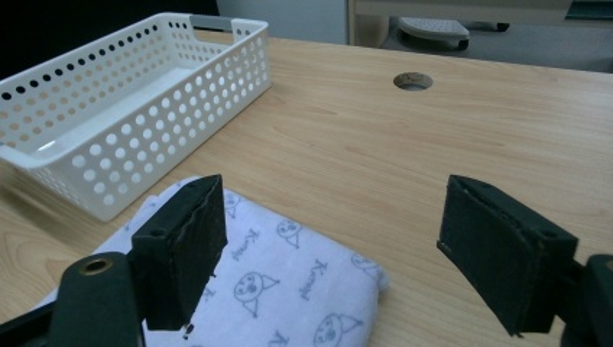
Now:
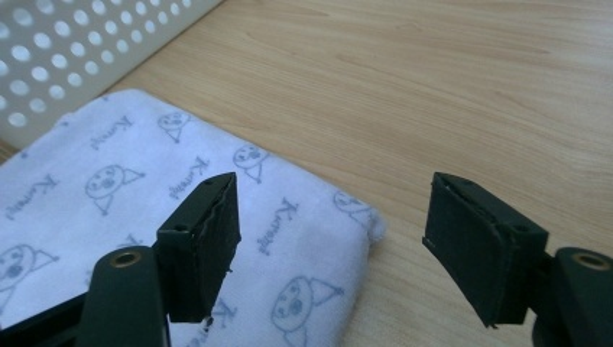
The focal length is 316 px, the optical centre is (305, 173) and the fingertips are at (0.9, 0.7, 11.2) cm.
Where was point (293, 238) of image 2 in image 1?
[325, 288]
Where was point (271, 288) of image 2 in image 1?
[312, 323]
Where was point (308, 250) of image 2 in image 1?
[336, 296]
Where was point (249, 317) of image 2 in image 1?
[297, 343]
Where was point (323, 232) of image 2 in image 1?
[346, 282]
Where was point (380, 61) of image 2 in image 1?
[379, 151]
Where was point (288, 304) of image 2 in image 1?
[325, 333]
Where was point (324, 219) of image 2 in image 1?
[346, 273]
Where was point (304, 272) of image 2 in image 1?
[335, 311]
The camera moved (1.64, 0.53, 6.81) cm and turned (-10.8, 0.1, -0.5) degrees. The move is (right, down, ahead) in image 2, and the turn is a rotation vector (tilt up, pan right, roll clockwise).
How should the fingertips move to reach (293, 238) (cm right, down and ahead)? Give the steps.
Match in image 1: (325, 288)
Lens distortion: small
With the camera's turn undone = (325, 288) rotated by (10.8, -0.1, 0.5) degrees = (323, 224)
Shift in x = 323 − 293 = 30 px
Pixels from centre = 323 − 305 = 18 px
Depth = (focal length × move right − pixels from centre × move ahead) / shift = (316 × 1.64 − 18 × 6.81) / 30 = (518.24 − 122.58) / 30 = 395.66 / 30 = 13.2 cm
Right of the camera = (x − centre x) × depth / focal length = (293 − 305) × 13.2 / 316 = -0.5 cm
Down from the camera = (y − centre y) × depth / focal length = (238 − 173) × 13.2 / 316 = 2.7 cm
From the fingertips = (right, down, depth) − fingertips = (-0.5, 2.7, 13.2) − (0.9, 0.7, 11.2) = (-1.4, 2.0, 2.0) cm
Would closing now pinch that exact spot? no
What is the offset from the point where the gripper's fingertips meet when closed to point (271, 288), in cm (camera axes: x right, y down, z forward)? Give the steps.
Match in image 1: (312, 323)
Lens distortion: small
With the camera's turn undone = (312, 323) rotated by (10.8, -0.1, 0.5) degrees = (310, 255)
Shift in x = 310 − 271 = 39 px
Pixels from centre = 310 − 305 = 5 px
Depth = (focal length × move right − pixels from centre × move ahead) / shift = (316 × 1.64 − 5 × 6.81) / 39 = (518.24 − 34.05) / 39 = 484.19 / 39 = 12.4 cm
Right of the camera = (x − centre x) × depth / focal length = (271 − 305) × 12.4 / 316 = -1.3 cm
Down from the camera = (y − centre y) × depth / focal length = (288 − 173) × 12.4 / 316 = 4.5 cm
From the fingertips = (right, down, depth) − fingertips = (-1.3, 4.5, 12.4) − (0.9, 0.7, 11.2) = (-2.2, 3.8, 1.2) cm
Would closing now pinch that exact spot? no
